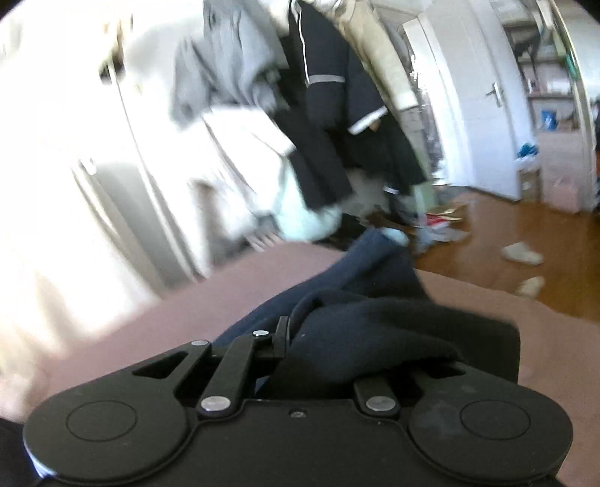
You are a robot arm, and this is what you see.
What's farther from the viewpoint: the surface at <536, 209> or the surface at <180, 321>?

The surface at <536, 209>.

What's farther from the viewpoint: the surface at <75, 170> or the surface at <492, 252>?

The surface at <492, 252>.

How far off is the surface at <233, 297> from whoever took this picture in centimetres?

Roughly 55.5 centimeters.

How far into the scene is the surface at <282, 271>, counting from the camera in centimetres?

Roughly 60.0 centimeters.

